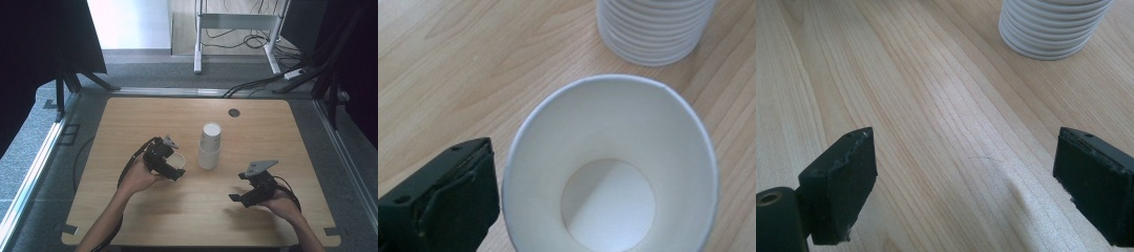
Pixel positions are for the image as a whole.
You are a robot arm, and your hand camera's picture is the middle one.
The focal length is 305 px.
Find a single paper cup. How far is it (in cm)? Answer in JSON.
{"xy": [609, 199], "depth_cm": 17.5}
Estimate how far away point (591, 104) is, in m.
0.121
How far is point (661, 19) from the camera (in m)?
0.156
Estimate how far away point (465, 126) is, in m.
0.186
